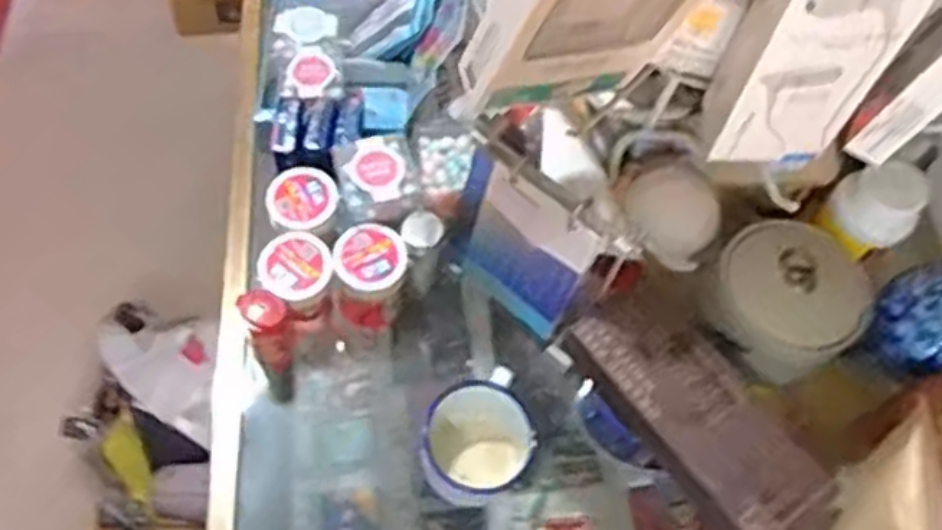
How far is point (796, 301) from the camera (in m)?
0.643
